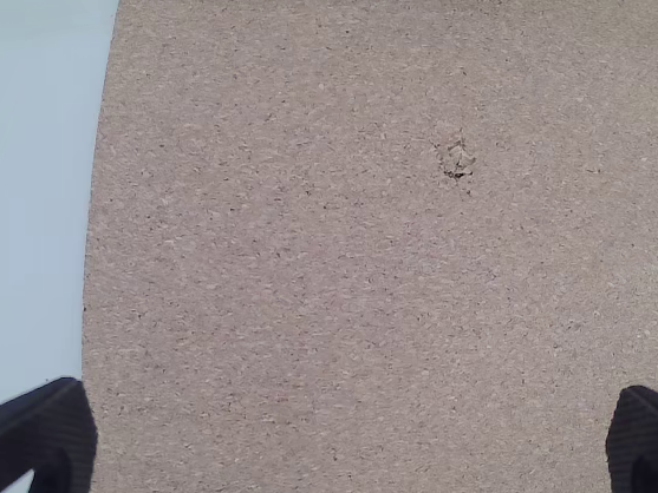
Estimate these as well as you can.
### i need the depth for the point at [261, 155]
About 20.6cm from the camera.

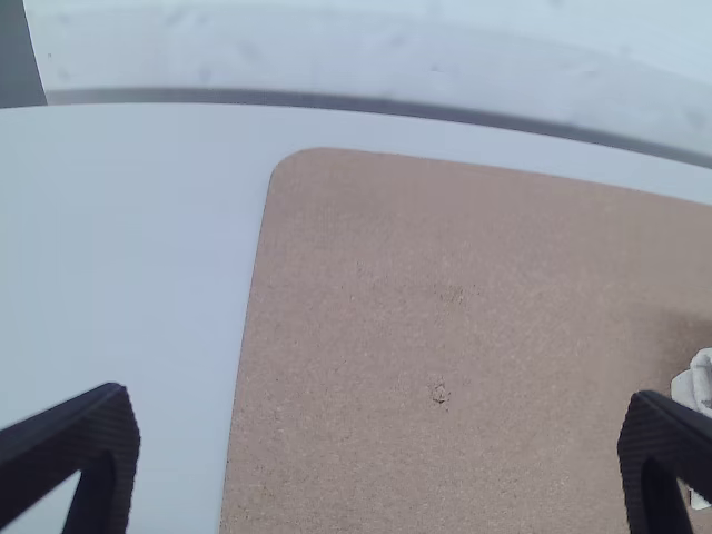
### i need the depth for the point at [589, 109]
About 75.1cm from the camera.

